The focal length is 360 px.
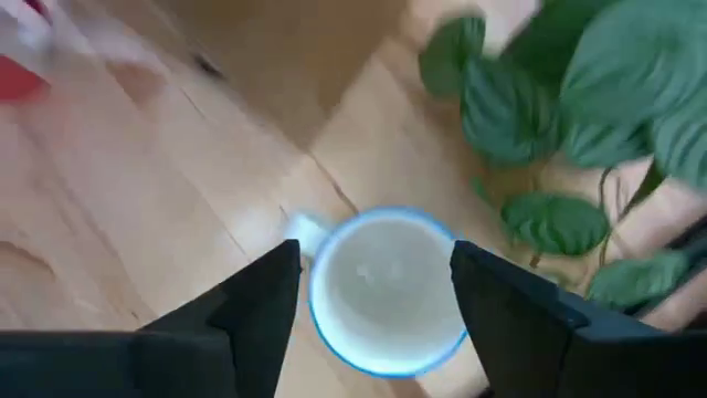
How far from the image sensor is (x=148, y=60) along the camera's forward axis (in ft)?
1.016

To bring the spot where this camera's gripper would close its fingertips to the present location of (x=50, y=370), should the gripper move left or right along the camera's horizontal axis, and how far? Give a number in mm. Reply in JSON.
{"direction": "left", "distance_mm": 40}

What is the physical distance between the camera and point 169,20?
0.310m

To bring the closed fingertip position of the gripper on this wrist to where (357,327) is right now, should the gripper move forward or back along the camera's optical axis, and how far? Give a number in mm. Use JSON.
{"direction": "forward", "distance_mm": 84}

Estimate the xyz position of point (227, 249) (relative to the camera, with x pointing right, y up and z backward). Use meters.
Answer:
(-0.105, -0.041, -0.298)

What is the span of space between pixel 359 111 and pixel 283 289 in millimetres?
232

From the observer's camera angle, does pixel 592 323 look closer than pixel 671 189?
Yes

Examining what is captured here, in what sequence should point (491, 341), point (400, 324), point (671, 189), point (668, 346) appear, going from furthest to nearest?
1. point (671, 189)
2. point (400, 324)
3. point (491, 341)
4. point (668, 346)

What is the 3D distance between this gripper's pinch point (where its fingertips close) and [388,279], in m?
0.092

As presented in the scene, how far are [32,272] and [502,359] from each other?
15.22 inches

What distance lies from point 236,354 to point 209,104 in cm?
28.6

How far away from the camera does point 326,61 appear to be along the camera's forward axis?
0.983 ft

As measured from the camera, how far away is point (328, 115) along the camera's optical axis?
0.297 meters

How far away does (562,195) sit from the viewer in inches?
10.57

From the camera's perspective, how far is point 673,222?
0.273 metres

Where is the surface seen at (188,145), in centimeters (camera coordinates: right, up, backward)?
(-14.1, 4.7, -30.4)

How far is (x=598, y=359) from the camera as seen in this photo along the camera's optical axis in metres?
0.053

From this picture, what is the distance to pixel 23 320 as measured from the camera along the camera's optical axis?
12.02 inches

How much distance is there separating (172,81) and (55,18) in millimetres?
125

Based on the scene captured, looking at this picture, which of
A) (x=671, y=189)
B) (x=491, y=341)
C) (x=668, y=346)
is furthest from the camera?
(x=671, y=189)

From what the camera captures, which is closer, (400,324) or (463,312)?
(463,312)

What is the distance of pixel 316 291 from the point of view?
0.621 feet

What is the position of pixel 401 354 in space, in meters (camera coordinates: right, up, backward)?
(0.025, -0.080, -0.185)

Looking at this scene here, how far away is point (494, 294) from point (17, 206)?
0.400 m

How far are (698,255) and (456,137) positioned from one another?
0.659 ft

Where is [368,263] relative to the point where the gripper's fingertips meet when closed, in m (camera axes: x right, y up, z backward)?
(-0.002, -0.016, -0.087)

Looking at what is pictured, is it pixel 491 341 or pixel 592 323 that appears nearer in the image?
pixel 592 323
